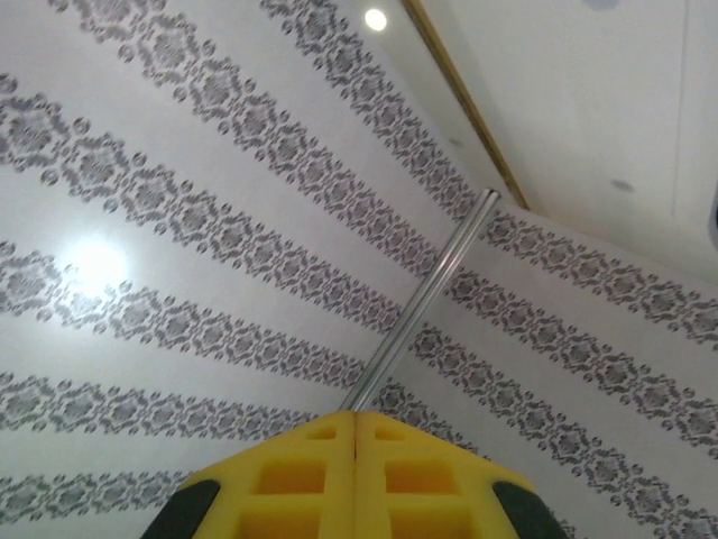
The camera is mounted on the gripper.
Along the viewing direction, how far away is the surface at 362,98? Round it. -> Close to 61 centimeters.
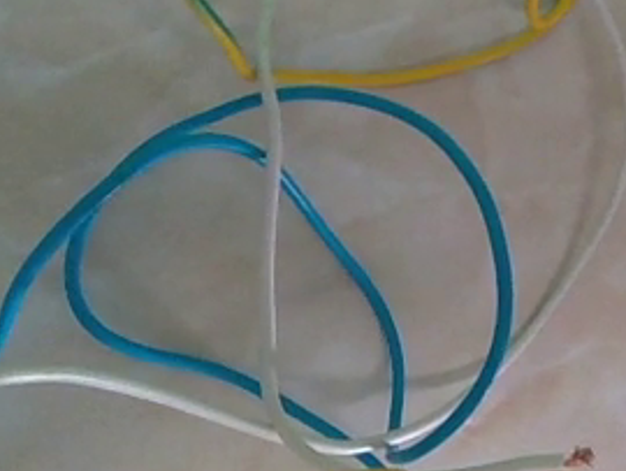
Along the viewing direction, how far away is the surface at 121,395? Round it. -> Close to 13 centimeters.
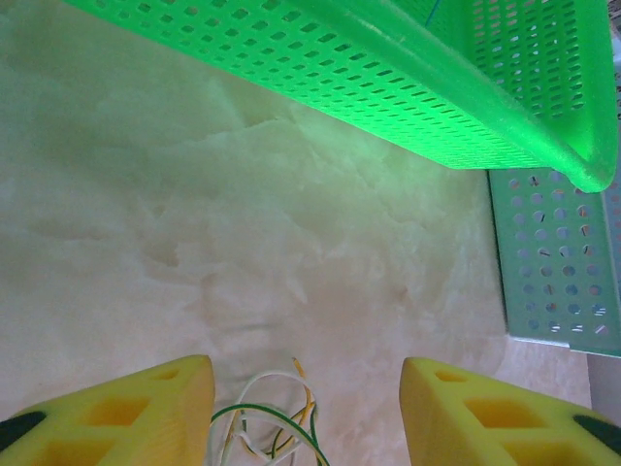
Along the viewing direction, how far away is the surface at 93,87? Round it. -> Close to 14 centimeters.
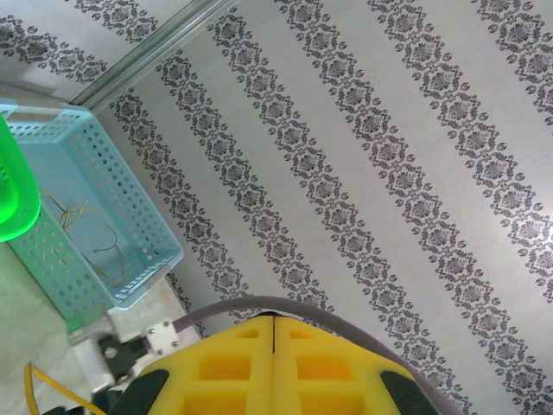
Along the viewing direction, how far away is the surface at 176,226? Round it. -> Close to 72 centimeters.
